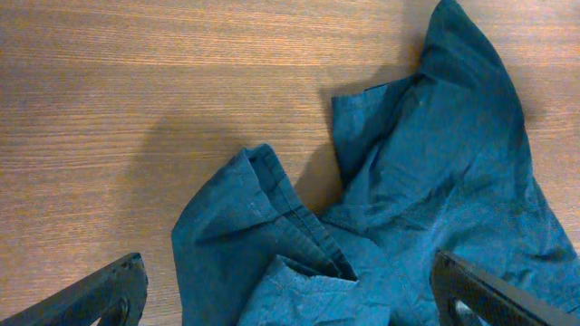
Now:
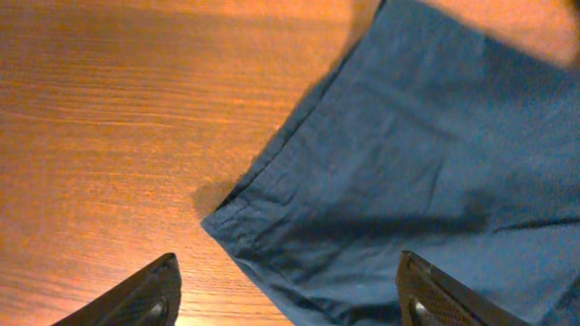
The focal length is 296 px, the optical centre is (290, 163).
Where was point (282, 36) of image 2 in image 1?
[237, 80]
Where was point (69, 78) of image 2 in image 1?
[37, 129]
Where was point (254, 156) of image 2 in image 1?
hidden
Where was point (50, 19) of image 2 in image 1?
[12, 76]
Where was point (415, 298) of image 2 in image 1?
on the gripper
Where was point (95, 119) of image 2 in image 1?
[69, 165]
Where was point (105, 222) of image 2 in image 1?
[88, 260]
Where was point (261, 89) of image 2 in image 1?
[225, 123]
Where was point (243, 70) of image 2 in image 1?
[208, 109]
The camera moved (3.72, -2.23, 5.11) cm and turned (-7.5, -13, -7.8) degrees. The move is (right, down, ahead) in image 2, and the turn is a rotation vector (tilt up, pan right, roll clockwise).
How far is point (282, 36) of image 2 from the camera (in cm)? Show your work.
Match in image 1: (237, 80)
Lens distortion: small
Without the rotation = (237, 80) rotated by (7.5, 13, 7.8) degrees = (319, 35)
Disparity in x = 319 - 282 = 37 px
Pixels from centre = 319 - 290 = 29 px
Depth = (focal length * move right - pixels from centre * move ahead) / disparity = (296 * 3.72 - 29 * 5.11) / 37 = (1101.12 - 148.19) / 37 = 952.93 / 37 = 25.8 cm
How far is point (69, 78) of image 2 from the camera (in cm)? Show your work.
Match in image 1: (37, 129)
Lens distortion: small
Without the rotation = (37, 129) rotated by (7.5, 13, 7.8) degrees = (139, 71)
Disparity in x = 139 - 69 = 70 px
Pixels from centre = 139 - 290 = -151 px
Depth = (focal length * move right - pixels from centre * move ahead) / disparity = (296 * 3.72 - (-151) * 5.11) / 70 = (1101.12 - (-771.61)) / 70 = 1872.73 / 70 = 26.8 cm
